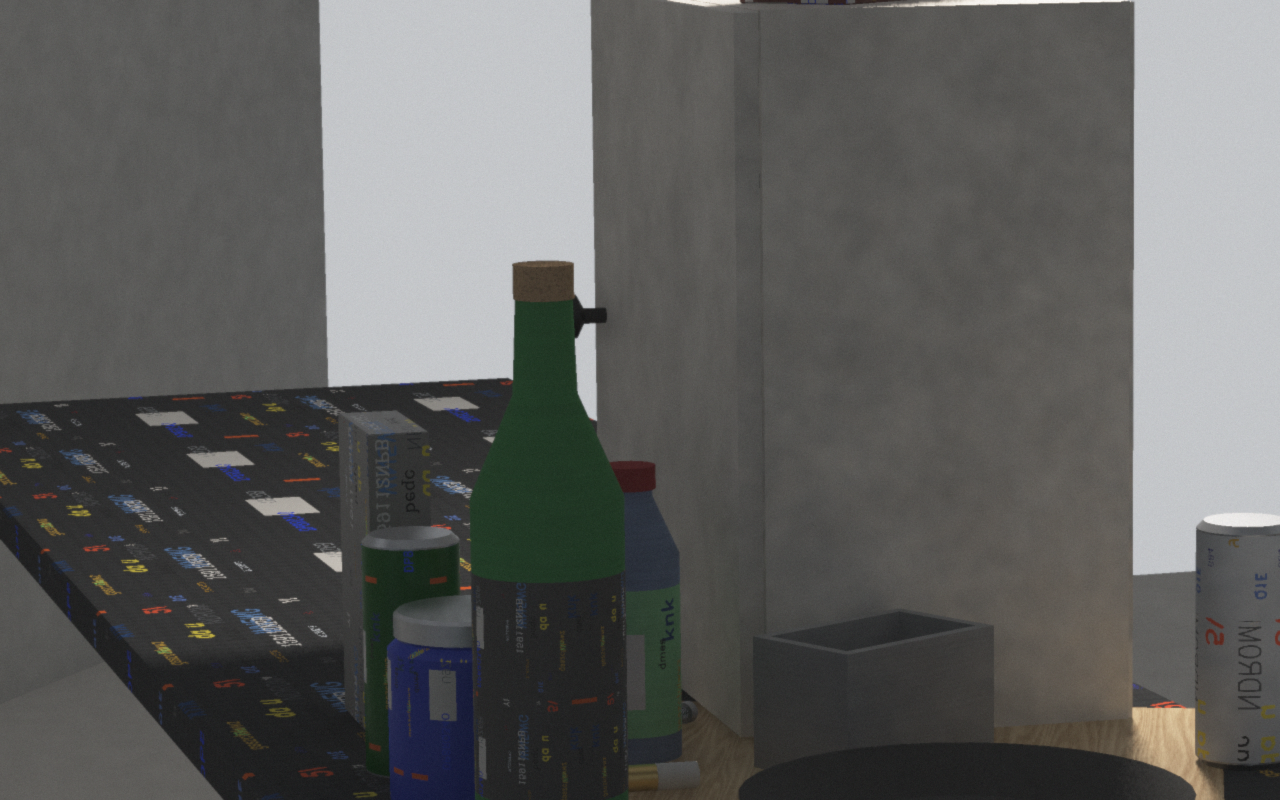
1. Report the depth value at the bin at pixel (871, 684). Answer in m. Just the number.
2.24
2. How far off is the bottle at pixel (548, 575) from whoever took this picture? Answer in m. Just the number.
2.02
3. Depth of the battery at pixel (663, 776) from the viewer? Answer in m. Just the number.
2.23
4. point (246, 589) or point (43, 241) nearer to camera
point (246, 589)
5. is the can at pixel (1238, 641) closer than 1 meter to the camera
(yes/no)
No.
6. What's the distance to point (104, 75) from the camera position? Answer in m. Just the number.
6.57
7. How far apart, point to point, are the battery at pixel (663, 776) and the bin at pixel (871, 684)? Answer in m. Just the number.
0.12
